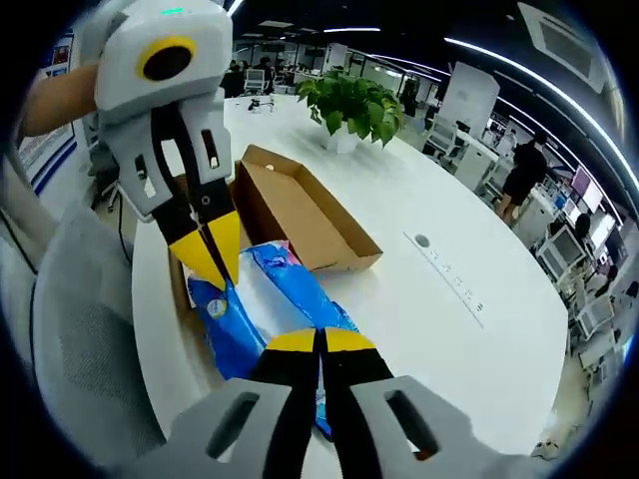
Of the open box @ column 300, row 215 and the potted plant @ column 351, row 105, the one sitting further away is the potted plant.
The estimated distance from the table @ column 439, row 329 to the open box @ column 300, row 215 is 33 centimetres.
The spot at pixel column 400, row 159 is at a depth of 81 centimetres.
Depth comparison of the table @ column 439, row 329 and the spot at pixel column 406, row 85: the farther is the spot at pixel column 406, row 85.
